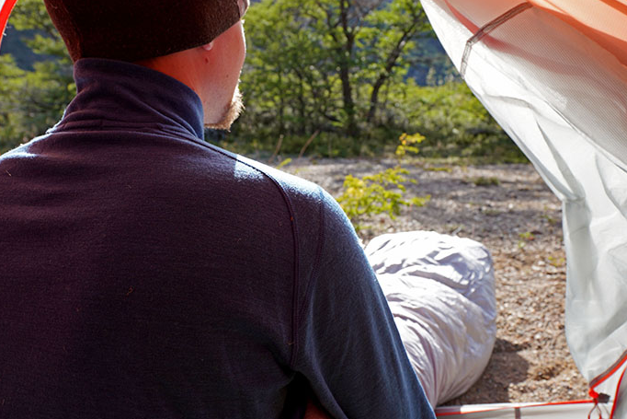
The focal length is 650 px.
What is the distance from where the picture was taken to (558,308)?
3.19 m

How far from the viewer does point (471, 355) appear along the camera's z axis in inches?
88.1

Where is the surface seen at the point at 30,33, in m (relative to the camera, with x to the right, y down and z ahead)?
(-9.42, -5.88, 22.09)

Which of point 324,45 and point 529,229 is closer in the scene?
point 529,229

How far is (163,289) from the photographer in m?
0.71

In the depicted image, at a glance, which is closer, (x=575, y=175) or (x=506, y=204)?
(x=575, y=175)

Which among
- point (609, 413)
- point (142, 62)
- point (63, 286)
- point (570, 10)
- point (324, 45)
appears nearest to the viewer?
point (63, 286)

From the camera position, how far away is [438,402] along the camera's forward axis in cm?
212

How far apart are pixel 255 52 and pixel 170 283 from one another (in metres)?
8.79

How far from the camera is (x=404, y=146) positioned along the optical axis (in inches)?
164

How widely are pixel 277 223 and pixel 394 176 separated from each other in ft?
11.4

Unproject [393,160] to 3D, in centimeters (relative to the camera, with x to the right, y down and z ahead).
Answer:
(87, -53, 704)

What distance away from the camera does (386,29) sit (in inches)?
348

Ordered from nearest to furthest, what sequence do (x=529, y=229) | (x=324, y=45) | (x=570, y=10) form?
(x=570, y=10) < (x=529, y=229) < (x=324, y=45)

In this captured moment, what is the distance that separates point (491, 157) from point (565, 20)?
5.78 meters

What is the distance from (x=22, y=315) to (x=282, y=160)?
6376 mm

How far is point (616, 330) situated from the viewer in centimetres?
162

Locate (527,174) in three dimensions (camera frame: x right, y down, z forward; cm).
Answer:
(200, -33, 604)

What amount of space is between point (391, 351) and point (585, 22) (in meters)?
0.90

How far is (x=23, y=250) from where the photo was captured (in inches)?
30.0

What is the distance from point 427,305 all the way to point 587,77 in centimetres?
102

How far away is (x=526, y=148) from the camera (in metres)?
1.72

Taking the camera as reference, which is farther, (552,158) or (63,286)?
(552,158)
